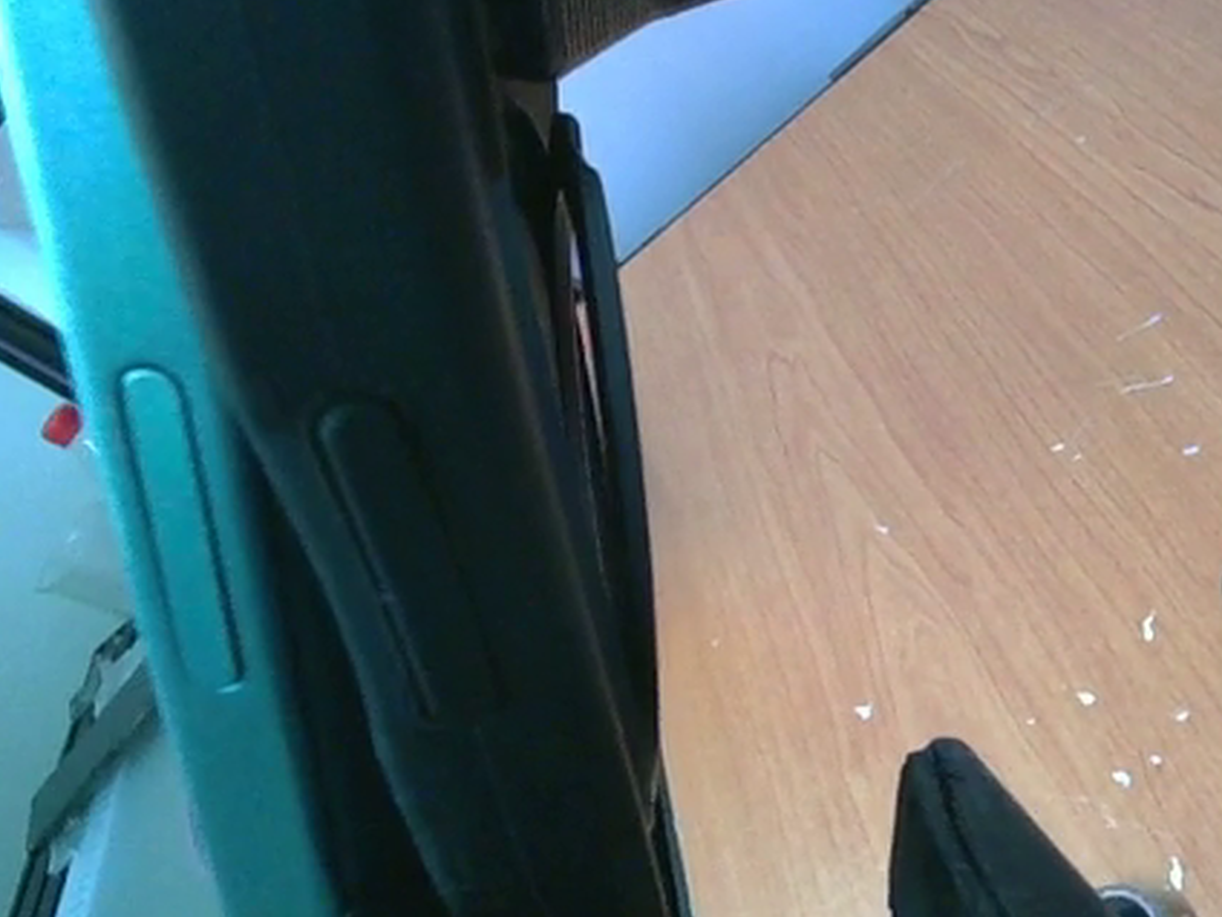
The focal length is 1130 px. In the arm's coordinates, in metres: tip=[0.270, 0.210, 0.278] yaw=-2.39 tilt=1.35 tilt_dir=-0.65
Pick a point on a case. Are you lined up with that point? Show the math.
Case: at (393, 431)
Going straight down, the gripper lands: below the image
Error right in the image ≈ 0.018 m
Error up in the image ≈ -0.011 m (measured parallel to the ground, though from here the point appears above the landing spot)
Image right, in the arm's axes = (cos(yaw), sin(yaw)) = (cos(-2.39), sin(-2.39)) = (-0.731, -0.683)
Image up, in the arm's axes = (-sin(yaw), cos(yaw)) = (0.683, -0.731)
Move = error right × image right + error up × image up = 0.018 × (-0.731, -0.683) + (-0.011) × (0.683, -0.731) = (-0.021, -0.004) m
New position = tip + move = (0.270, 0.210) + (-0.021, -0.004) = (0.249, 0.206) m
Distance to move = √((-0.021)² + (-0.004)²) = 0.021 m
Lined up (within 0.02 m)? 0.021 ≥ 0.02, so no
